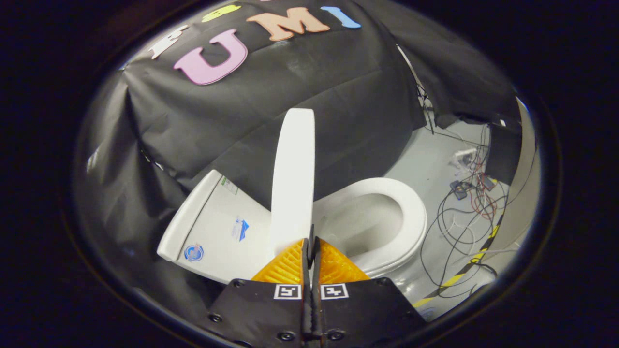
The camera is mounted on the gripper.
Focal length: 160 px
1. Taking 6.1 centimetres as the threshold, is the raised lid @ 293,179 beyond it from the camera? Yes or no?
yes
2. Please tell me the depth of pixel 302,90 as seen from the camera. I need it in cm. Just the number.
56.5
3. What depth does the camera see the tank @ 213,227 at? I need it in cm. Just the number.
30.8
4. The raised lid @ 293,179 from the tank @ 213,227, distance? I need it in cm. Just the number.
31.2
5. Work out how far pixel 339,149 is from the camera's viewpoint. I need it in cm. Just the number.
75.5
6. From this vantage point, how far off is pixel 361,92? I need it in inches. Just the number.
25.0
